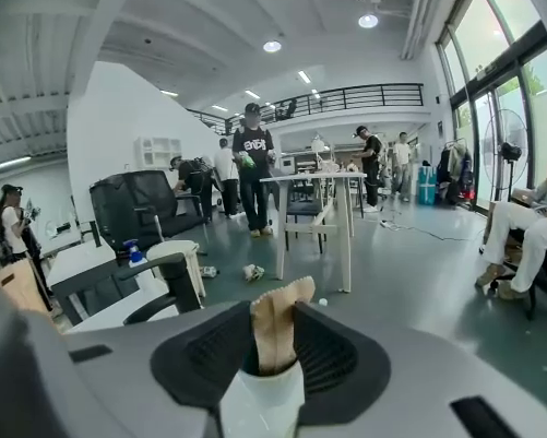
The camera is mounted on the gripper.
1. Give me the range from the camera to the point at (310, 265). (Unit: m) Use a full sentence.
From the viewpoint of this photo, the point at (310, 265) is 1.32 metres away.
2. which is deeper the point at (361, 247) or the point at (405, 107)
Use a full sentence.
From the camera's viewpoint, the farther of the point at (361, 247) and the point at (405, 107) is the point at (405, 107).
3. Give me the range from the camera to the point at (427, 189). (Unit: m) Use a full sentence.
The range from the camera to the point at (427, 189) is 2.80 metres.
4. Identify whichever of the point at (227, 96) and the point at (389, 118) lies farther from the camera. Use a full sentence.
Between the point at (389, 118) and the point at (227, 96), the one that lies farther from the camera is the point at (227, 96).
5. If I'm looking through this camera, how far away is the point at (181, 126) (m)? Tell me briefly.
The point at (181, 126) is at a depth of 3.34 metres.
